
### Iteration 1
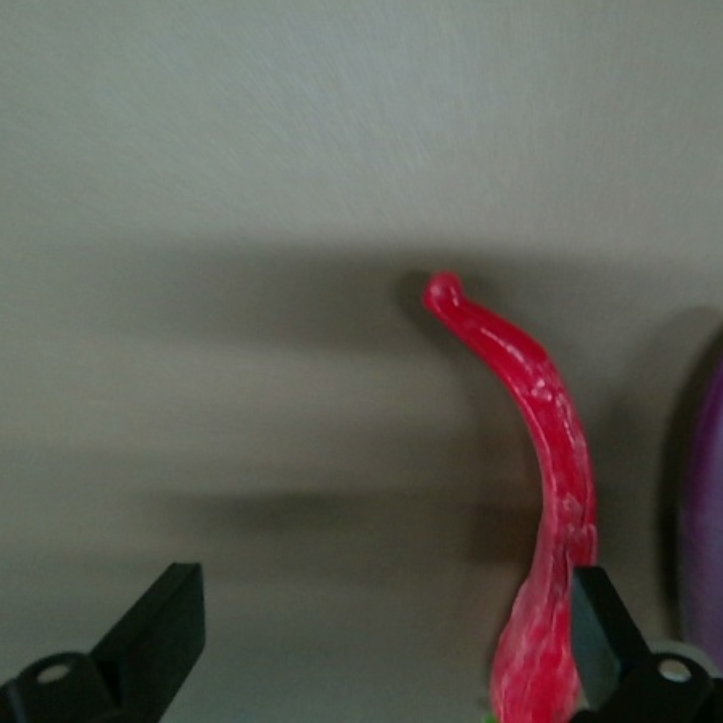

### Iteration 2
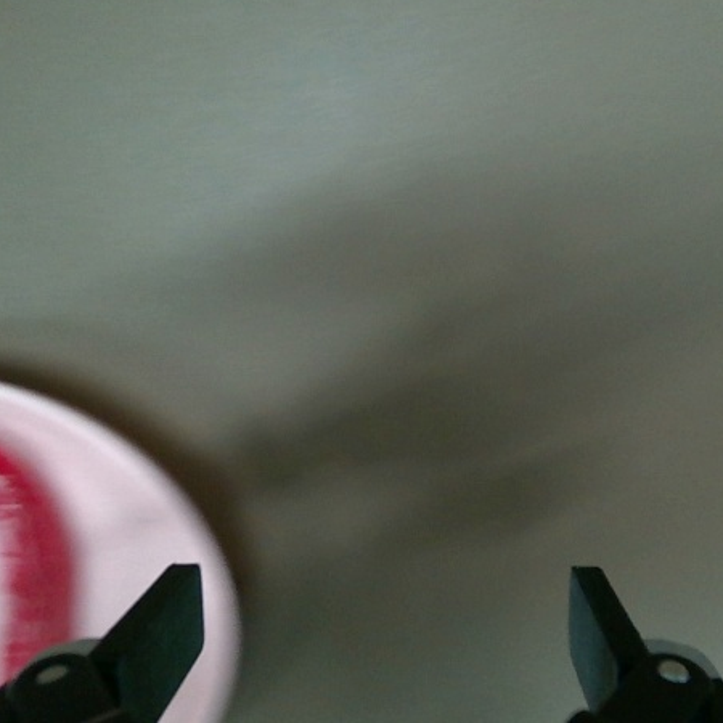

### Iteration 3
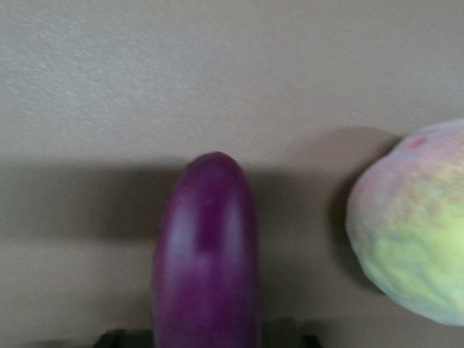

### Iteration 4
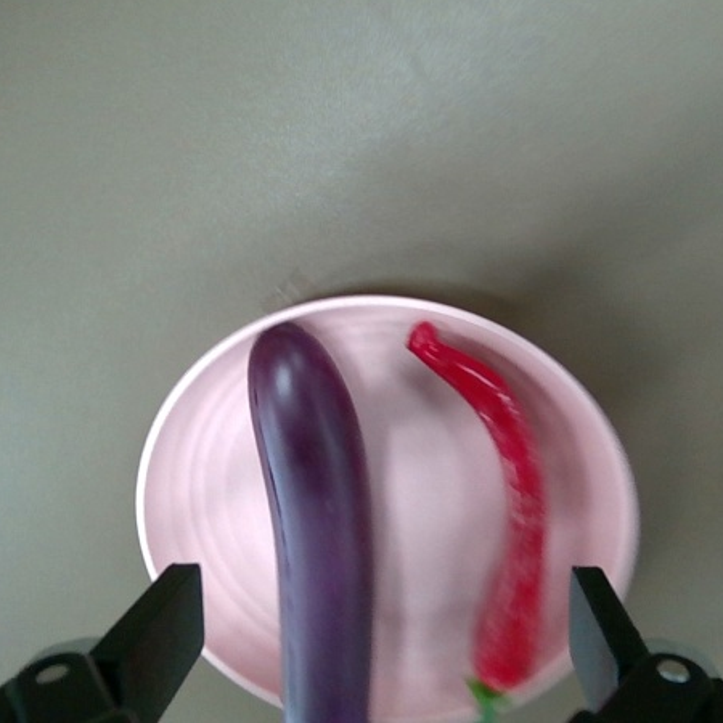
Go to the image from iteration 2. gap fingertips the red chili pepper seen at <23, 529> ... 148 mm.
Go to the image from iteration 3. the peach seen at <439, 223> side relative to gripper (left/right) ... Right.
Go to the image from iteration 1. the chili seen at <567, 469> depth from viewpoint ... 187 mm.
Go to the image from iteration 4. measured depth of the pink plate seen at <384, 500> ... 267 mm.
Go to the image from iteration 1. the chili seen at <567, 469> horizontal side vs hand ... Right.
